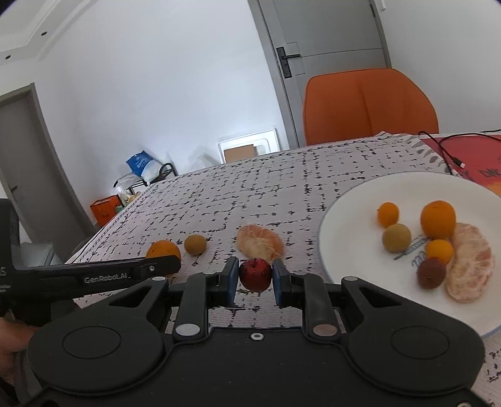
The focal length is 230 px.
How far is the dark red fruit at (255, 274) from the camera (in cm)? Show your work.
Real span ≈ 1.9 cm
Edge pixels: (255, 258), (255, 291)
Apparent span = 291 - 258 = 33 px
Depth = focal length * real span / apparent span = 230 * 1.9 / 33 = 13.2 cm
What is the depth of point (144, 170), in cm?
177.8
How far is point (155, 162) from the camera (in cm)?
187.6
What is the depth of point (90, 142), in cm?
191.0
